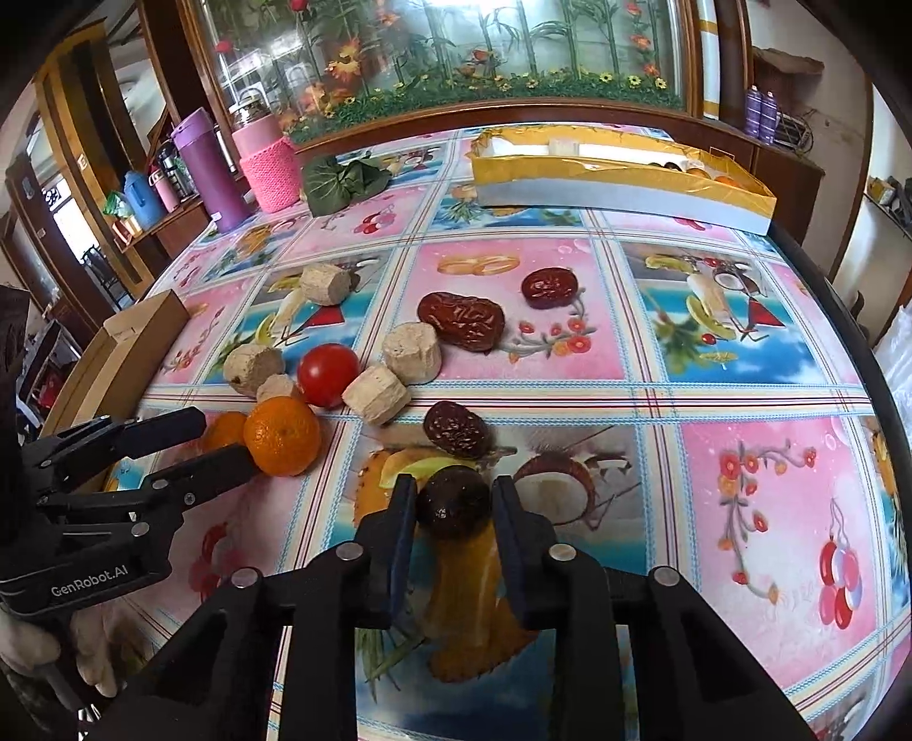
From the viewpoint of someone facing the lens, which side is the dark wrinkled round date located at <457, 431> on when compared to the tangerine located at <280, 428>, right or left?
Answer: left
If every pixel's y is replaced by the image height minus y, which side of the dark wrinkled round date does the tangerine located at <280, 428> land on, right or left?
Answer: left
